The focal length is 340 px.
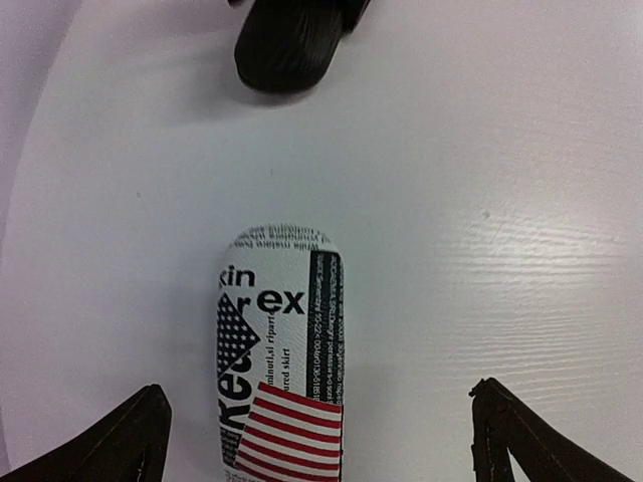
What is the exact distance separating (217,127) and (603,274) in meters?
0.262

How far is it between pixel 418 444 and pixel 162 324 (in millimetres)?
171

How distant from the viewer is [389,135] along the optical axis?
19.1 centimetres

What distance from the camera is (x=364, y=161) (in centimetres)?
19.1

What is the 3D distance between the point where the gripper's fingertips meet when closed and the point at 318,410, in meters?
0.058

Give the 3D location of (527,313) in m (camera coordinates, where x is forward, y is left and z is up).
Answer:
(0.160, -0.119, -0.043)

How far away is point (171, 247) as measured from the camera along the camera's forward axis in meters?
0.208

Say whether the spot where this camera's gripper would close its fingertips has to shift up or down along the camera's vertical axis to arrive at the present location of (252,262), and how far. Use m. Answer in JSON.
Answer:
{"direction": "up", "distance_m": 0.040}

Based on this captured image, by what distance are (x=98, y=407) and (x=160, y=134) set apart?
212 millimetres

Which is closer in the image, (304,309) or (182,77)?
(304,309)

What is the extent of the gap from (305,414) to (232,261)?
0.080 m

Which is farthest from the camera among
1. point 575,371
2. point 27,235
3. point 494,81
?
point 27,235

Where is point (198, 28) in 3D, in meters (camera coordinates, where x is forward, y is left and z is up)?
(0.236, 0.093, 0.170)

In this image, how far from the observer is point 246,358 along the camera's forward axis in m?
0.146

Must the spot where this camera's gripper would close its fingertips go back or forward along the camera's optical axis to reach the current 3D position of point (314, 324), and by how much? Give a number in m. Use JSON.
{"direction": "forward", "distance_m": 0.056}

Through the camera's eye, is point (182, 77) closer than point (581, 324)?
No

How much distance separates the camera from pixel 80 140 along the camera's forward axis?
0.802 feet

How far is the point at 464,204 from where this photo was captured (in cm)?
17.6

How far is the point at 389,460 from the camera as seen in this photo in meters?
0.162

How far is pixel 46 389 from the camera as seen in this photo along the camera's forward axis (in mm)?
217

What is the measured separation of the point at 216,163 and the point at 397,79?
126 millimetres

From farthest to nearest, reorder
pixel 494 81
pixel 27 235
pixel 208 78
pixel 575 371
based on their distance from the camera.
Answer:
pixel 27 235 → pixel 208 78 → pixel 494 81 → pixel 575 371

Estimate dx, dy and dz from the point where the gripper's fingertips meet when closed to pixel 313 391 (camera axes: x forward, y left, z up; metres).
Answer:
(0.051, -0.001, -0.018)

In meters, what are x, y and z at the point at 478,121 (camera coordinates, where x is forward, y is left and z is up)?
(0.181, -0.100, 0.068)

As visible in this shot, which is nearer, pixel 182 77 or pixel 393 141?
pixel 393 141

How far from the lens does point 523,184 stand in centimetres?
17.0

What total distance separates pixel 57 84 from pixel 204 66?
0.199m
